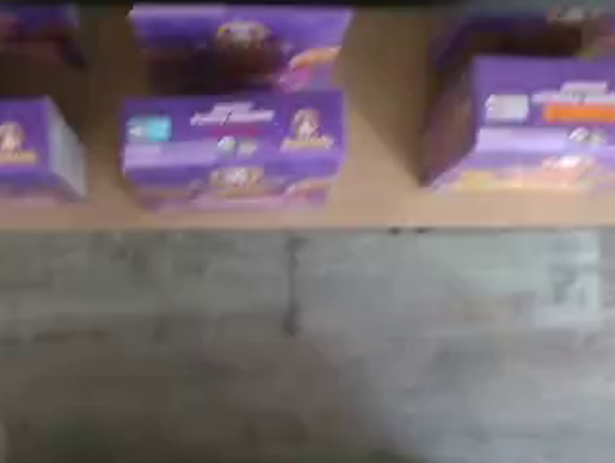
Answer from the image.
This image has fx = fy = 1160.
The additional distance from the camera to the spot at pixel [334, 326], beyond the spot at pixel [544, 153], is 0.249 meters.
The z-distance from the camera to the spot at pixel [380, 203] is 0.941 meters.
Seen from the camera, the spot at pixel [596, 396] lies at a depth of 1.005 meters.
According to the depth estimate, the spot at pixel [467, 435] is 0.996 meters from the camera.
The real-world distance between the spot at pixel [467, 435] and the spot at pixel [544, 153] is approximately 0.332 meters.
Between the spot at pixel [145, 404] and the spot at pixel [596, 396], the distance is 0.389 meters.
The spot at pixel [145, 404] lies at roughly 0.986 meters from the camera.
